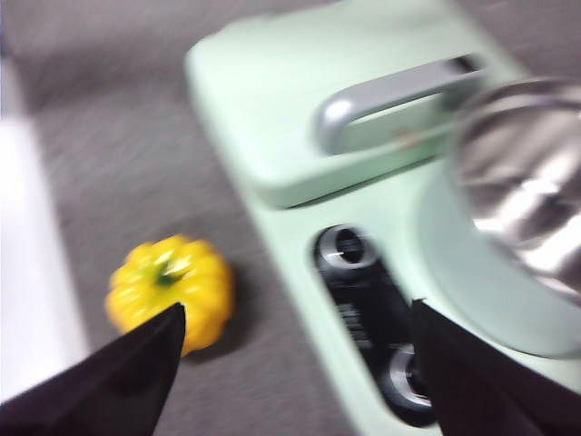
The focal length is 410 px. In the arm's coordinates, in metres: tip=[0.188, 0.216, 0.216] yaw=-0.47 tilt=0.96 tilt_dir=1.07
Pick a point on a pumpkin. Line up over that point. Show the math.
Pumpkin: at (171, 288)
Spot straight below the gripper: (284, 415)
Gap right in the image: about -0.078 m
Gap up in the image: about 0.067 m
Image right, in the arm's axes = (cos(yaw), sin(yaw)) = (cos(-0.47), sin(-0.47)) = (0.892, -0.453)
Image up, in the arm's axes = (-sin(yaw), cos(yaw)) = (0.453, 0.892)
Move = gap right * image right + gap up * image up = -0.078 * (0.892, -0.453) + 0.067 * (0.453, 0.892) = (-0.039, 0.095) m
New position = tip + move = (0.188, 0.216) + (-0.039, 0.095) = (0.149, 0.311) m
Length of the move = sqrt((-0.039)^2 + 0.095^2) = 0.103 m
Lined up already (within 0.02 m)? 0.103 >= 0.02, so no
